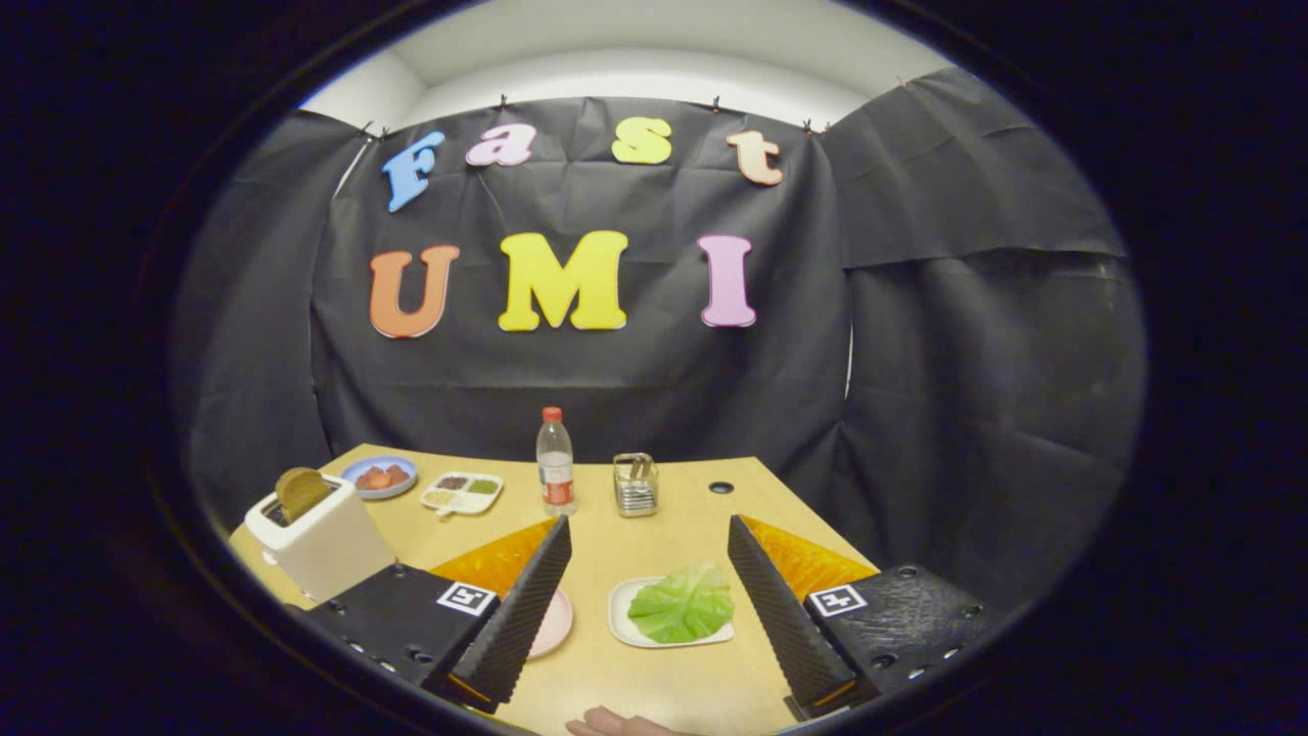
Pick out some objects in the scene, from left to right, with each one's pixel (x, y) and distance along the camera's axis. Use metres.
- white divided tray: [445, 502]; 0.489 m
- plastic bottle: [554, 447]; 0.510 m
- yellow letter: [590, 275]; 0.861 m
- yellow letter: [641, 140]; 0.800 m
- orange letter: [752, 148]; 0.833 m

